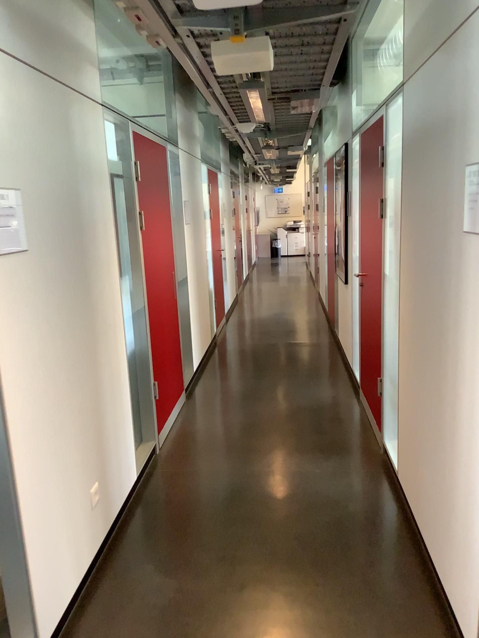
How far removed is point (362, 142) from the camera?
12.2ft

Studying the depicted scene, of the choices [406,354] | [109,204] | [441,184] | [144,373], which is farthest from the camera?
[144,373]

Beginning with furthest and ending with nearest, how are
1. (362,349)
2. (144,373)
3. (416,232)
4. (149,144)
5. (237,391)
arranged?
1. (237,391)
2. (362,349)
3. (149,144)
4. (144,373)
5. (416,232)

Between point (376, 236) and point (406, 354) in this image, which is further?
point (376, 236)

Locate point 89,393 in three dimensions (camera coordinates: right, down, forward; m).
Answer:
(-0.69, 0.38, 2.44)

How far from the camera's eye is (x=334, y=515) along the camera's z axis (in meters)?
2.77

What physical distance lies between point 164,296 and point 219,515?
1.78 m

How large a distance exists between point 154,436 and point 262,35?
2.55m

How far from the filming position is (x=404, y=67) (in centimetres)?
242

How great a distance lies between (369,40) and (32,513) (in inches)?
169

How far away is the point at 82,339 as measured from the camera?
236cm

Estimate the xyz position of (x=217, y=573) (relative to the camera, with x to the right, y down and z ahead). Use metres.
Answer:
(-0.10, 1.17, 2.37)

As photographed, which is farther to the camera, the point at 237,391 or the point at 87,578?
the point at 237,391

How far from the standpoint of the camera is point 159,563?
245 cm

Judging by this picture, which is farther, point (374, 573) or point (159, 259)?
point (159, 259)

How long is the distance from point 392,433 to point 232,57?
2161 millimetres

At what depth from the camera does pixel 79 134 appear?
94.2 inches

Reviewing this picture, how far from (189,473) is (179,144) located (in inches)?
112

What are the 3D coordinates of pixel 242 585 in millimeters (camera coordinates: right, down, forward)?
(15, 1178, 2279)

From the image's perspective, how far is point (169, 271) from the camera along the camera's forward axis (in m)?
4.21

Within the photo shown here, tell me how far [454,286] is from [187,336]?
10.4 feet

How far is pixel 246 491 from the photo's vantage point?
10.0ft

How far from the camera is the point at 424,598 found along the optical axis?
2164 millimetres
